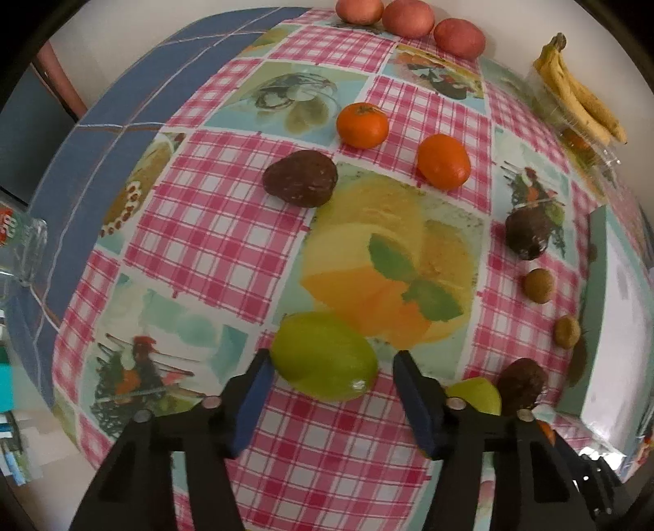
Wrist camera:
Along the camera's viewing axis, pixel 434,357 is 5.3in out.
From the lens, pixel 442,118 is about 6.7in away.
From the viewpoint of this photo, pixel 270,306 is 5.3in away.
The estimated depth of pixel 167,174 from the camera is 5.9in.
